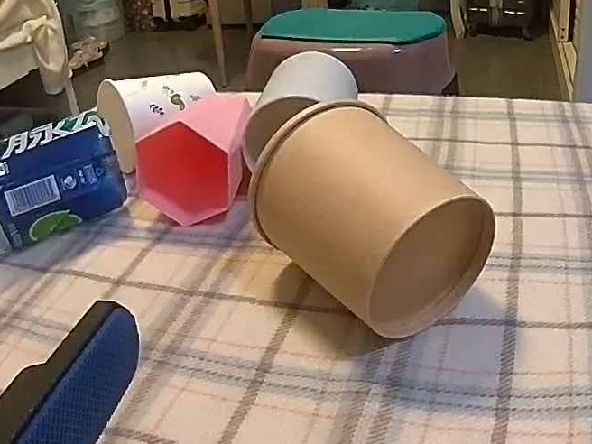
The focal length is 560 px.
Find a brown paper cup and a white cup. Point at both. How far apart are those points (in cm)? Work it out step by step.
Brown paper cup: pixel (349, 198), depth ≈ 22.5 cm
White cup: pixel (134, 106), depth ≈ 36.7 cm
Gap across the image ≈ 16.6 cm
Depth gap = 36.7 - 22.5 = 14.2 cm
Total distance = sqrt(gap across the image^2 + depth gap^2) = sqrt(16.6^2 + 14.2^2) = 21.8 cm
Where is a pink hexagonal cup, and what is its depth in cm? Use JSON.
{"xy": [189, 158], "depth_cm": 31.5}
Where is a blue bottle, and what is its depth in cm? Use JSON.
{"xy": [28, 187], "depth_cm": 29.1}
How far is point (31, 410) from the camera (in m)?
0.067
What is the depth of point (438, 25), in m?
0.861
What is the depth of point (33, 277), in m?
0.283
